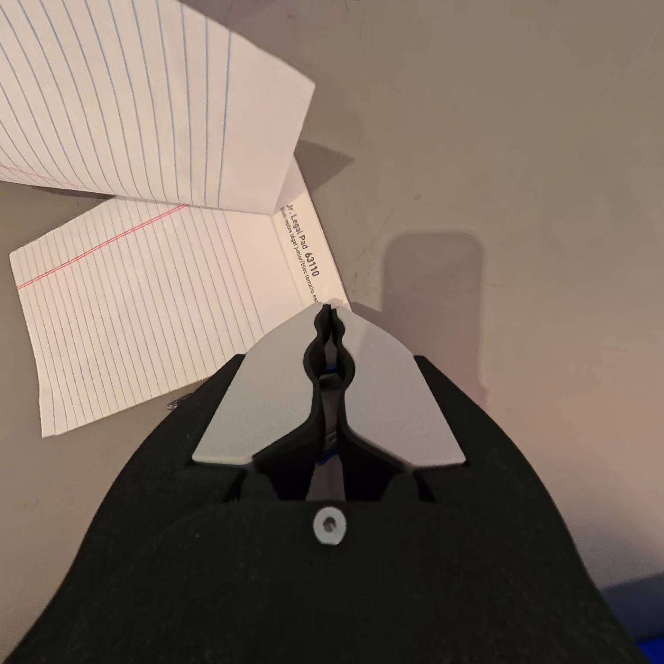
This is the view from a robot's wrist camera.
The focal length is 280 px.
Along the viewing direction, how far away is point column 258, row 381? 3.3 inches
If I'm looking through this camera, how far away is point column 583, row 16? 5.2 inches
what's the gap in depth from point column 655, row 315 to point column 423, row 90 0.8 inches
Tell me which of point column 562, row 380 and point column 33, row 39 is more distant from the lens. Point column 562, row 380
Camera distance of point column 418, row 88? 5.8 inches
If you stretched a string from point column 655, row 315 straight to point column 418, row 88, how long would it be? 6.2 inches
What distance is there between point column 583, row 16 and point column 562, row 380? 6.8 inches
